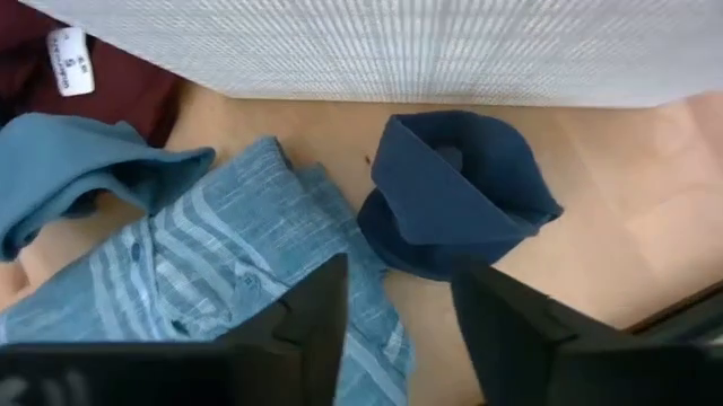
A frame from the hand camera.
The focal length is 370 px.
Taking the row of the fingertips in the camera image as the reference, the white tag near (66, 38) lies above it.
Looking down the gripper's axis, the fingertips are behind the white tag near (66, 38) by 211 mm.
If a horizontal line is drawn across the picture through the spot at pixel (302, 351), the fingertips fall above it.
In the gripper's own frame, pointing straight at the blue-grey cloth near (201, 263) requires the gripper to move down.
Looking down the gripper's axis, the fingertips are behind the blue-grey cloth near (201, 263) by 109 mm.
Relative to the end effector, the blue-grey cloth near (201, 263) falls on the left.
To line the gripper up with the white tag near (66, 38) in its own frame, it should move 241 mm left and 78 mm up.
